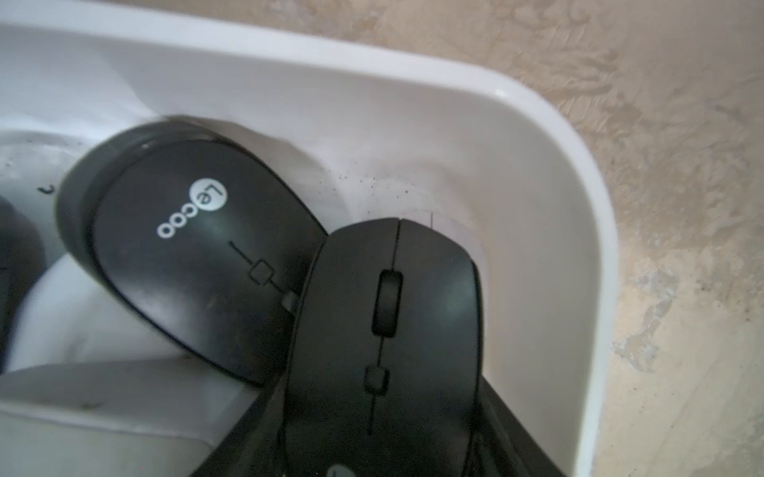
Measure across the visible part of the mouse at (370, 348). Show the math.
Real size ≈ 5.6 cm
Opposite edges: (291, 345), (481, 353)
Apparent size = sqrt((481 - 291)^2 + (353 - 345)^2) = 190 px
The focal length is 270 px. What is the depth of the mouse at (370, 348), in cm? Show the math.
Depth = focal length * real size / apparent size = 270 * 5.6 / 190 = 8.0 cm
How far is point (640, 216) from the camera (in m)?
0.150
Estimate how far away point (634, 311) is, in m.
0.156
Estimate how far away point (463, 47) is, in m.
0.129
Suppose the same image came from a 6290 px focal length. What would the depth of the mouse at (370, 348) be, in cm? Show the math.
Depth = focal length * real size / apparent size = 6290 * 5.6 / 190 = 185.4 cm
